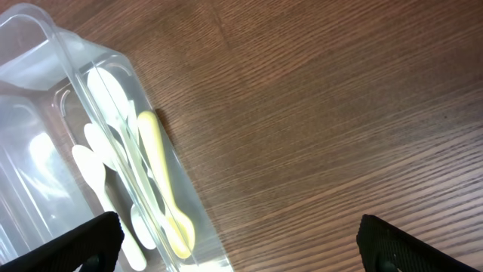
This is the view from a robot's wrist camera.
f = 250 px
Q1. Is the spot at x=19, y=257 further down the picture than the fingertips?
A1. yes

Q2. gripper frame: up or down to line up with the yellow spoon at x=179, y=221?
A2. down

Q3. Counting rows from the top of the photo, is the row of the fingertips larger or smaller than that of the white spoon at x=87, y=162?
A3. larger

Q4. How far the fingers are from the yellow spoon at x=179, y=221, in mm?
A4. 179 mm

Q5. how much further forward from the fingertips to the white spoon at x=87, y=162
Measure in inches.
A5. 6.1 in

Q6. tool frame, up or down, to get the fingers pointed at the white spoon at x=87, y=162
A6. down

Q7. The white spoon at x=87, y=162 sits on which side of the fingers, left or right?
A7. left

